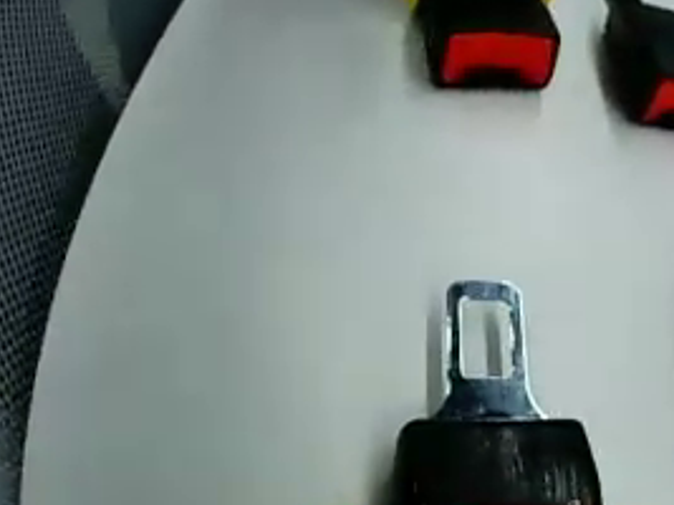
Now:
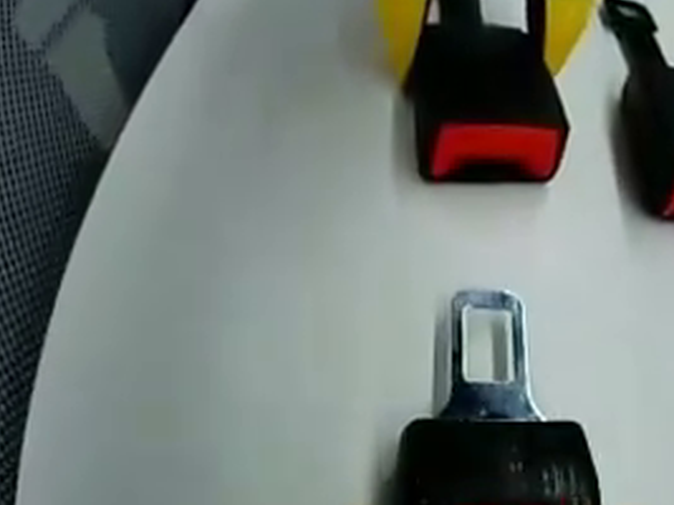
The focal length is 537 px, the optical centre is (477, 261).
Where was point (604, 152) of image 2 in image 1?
[591, 74]
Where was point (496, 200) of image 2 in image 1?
[497, 106]
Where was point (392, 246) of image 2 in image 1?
[404, 138]
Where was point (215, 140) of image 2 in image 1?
[240, 58]
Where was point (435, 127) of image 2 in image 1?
[444, 38]
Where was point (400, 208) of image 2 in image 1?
[410, 109]
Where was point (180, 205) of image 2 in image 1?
[209, 109]
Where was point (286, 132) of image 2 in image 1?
[305, 51]
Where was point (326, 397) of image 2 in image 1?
[346, 259]
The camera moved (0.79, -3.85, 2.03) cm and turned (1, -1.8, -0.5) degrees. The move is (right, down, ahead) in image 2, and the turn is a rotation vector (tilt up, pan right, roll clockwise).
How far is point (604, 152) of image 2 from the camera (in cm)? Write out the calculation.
In image 1: (591, 74)
Lens distortion: too large to triangulate
Depth ≈ 22.0 cm
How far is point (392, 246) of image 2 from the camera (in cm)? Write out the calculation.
In image 1: (404, 138)
Lens distortion: small
Corrected for the turn = (404, 138) rotated by (-1, 1.8, 0.5) degrees = (422, 148)
Shift in y = 148 - 246 = -98 px
Pixels from centre = 148 - 261 = -113 px
Depth = (focal length * move down - pixels from centre * move ahead) / shift = (537 * (-3.85) - (-113) * 2.03) / (-98) = (-2067.45 - (-229.39)) / (-98) = -1838.06 / (-98) = 18.8 cm
